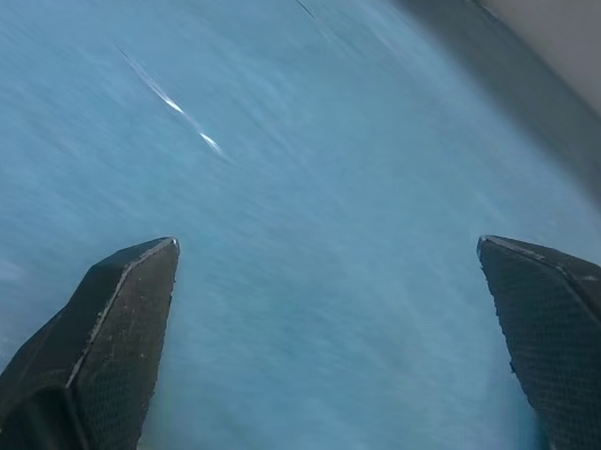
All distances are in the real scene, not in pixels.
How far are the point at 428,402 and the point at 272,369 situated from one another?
6.1cm

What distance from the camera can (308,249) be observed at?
6.26 inches

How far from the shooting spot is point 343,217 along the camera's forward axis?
0.181m

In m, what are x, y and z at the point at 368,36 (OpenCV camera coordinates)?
(0.045, -0.125, 0.297)

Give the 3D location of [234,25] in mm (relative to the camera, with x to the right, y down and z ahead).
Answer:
(-31, -95, 210)

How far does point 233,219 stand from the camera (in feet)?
0.478

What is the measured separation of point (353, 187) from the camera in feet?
0.644

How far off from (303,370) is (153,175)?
74 millimetres

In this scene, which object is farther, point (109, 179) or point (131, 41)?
point (131, 41)

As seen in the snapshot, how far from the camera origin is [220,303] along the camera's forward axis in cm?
12.7

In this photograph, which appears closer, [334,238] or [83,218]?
[83,218]

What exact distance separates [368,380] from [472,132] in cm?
22.3

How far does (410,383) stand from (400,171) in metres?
0.109

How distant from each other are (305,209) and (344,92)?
9.6 centimetres

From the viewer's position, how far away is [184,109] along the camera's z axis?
159 millimetres

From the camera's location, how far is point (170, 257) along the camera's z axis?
0.099 metres

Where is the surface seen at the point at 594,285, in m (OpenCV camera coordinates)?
(0.047, 0.010, 0.074)

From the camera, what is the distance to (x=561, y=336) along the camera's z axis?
0.249 feet

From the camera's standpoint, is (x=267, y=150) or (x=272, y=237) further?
(x=267, y=150)

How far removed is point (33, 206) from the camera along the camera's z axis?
0.110m

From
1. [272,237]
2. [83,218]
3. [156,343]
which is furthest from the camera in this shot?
[272,237]

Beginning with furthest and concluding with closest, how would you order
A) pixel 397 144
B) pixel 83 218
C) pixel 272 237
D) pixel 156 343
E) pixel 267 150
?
1. pixel 397 144
2. pixel 267 150
3. pixel 272 237
4. pixel 83 218
5. pixel 156 343

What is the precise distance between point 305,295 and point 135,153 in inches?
2.75
